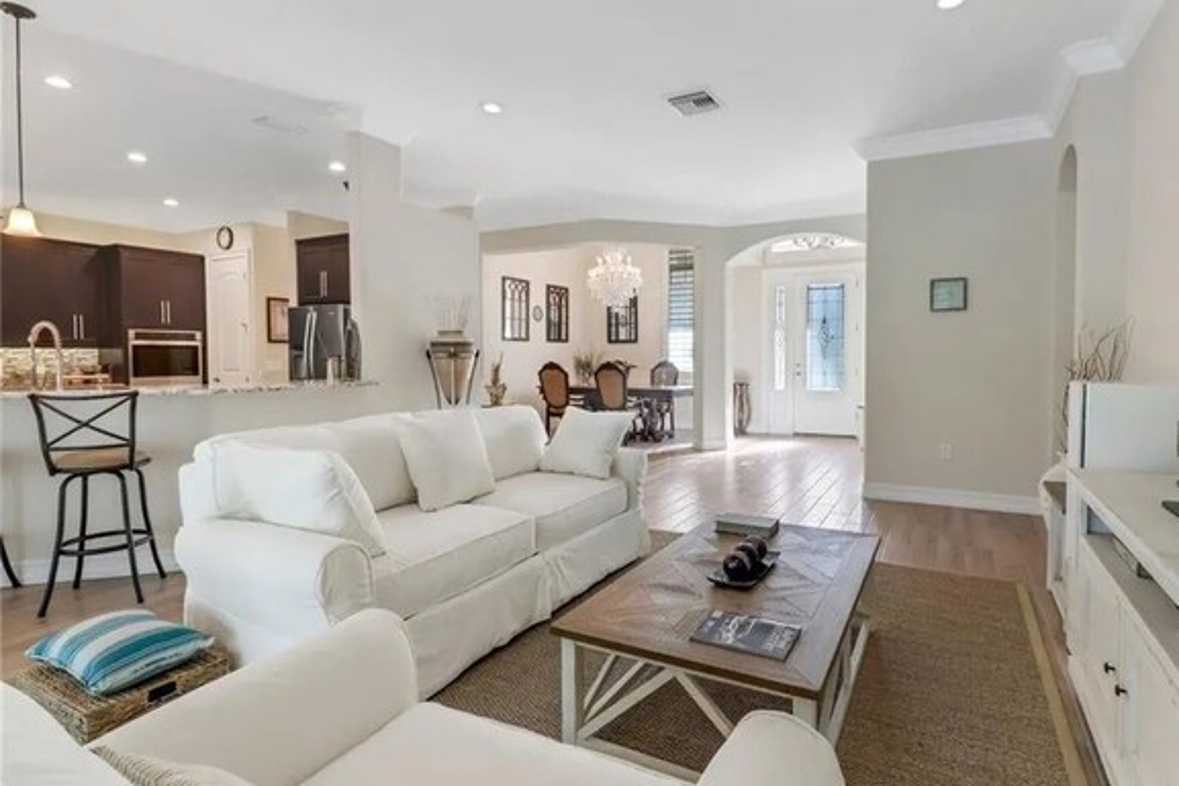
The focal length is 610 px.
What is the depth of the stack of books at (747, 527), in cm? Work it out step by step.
Endpoints: (715, 524), (779, 528)
Real size ≈ 26.1 cm
Size in pixels = sqrt((779 - 715)^2 + (528 - 524)^2) = 64 px
Distance = focal length * real size / size in pixels = 610 * 26.1 / 64 = 248.8 cm
